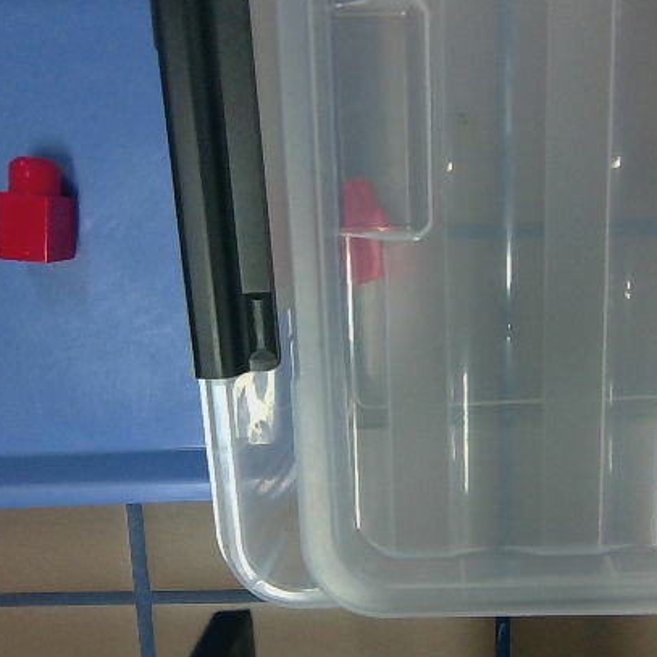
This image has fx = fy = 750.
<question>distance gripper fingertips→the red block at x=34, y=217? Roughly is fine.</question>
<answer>36 cm.</answer>
